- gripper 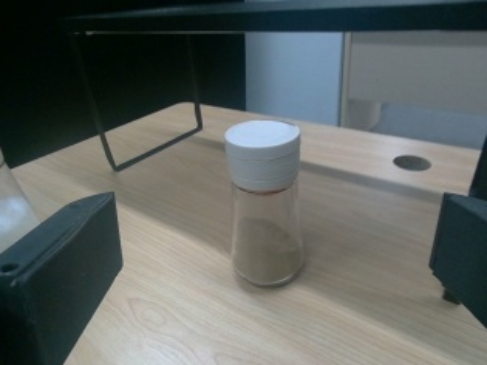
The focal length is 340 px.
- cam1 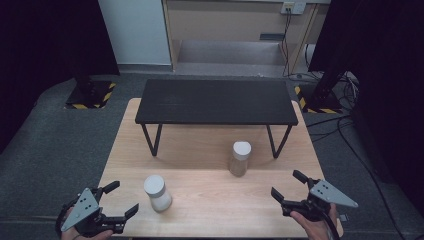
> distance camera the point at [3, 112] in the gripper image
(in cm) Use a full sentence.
From where the picture was taken, the point at [3, 112] in the gripper image is about 94 centimetres away.
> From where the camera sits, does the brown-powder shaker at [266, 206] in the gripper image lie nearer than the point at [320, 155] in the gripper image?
yes
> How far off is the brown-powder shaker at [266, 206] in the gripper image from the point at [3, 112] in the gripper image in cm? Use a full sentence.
The distance separating the point at [3, 112] in the gripper image and the brown-powder shaker at [266, 206] in the gripper image is roughly 97 centimetres.
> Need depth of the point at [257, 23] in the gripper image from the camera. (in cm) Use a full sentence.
The camera's distance to the point at [257, 23] in the gripper image comes out to 29 centimetres.
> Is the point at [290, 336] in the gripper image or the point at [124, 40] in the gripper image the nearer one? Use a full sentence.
Of the point at [290, 336] in the gripper image and the point at [124, 40] in the gripper image, nearest the camera position is the point at [290, 336] in the gripper image.
